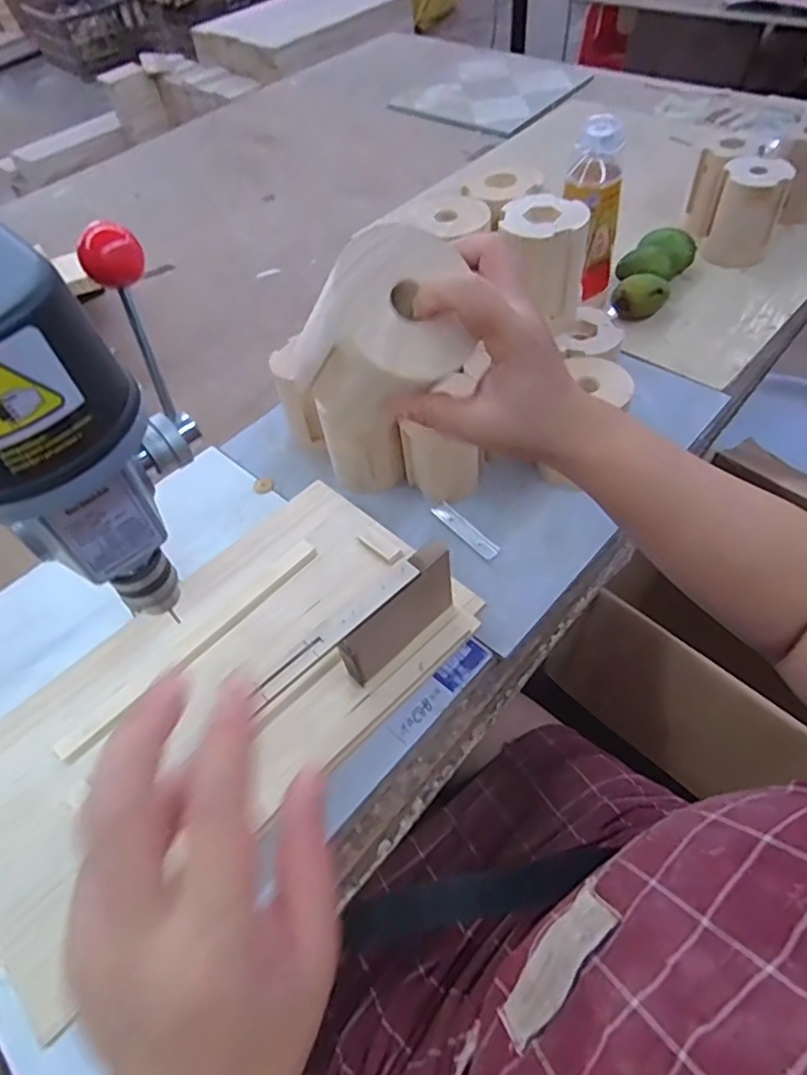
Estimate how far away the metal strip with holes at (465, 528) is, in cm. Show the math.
Opposite edges: (433, 506), (495, 558)
True size ≈ 7.7 cm
Size in pixels = √((495 - 433)² + (558 - 506)²) = 81 px
Focal length ≈ 600 px
Depth = focal length · true size / size in pixels = 600 · 7.7 / 81 = 57.0 cm
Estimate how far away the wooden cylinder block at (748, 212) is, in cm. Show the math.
Opposite edges: (763, 157), (728, 268)
True size ≈ 14.8 cm
Size in pixels = √((763 - 728)² + (268 - 157)²) = 116 px
Depth = focal length · true size / size in pixels = 600 · 14.8 / 116 = 76.6 cm
